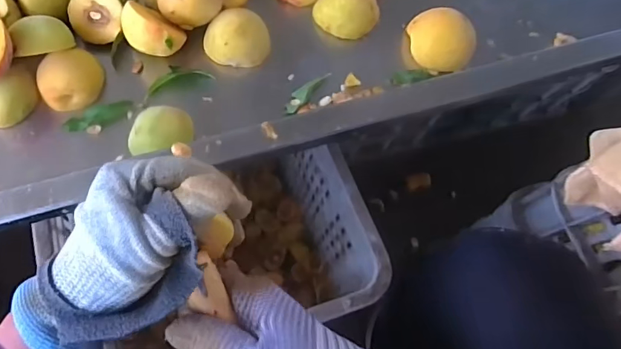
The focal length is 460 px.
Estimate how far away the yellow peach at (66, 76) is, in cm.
44.8
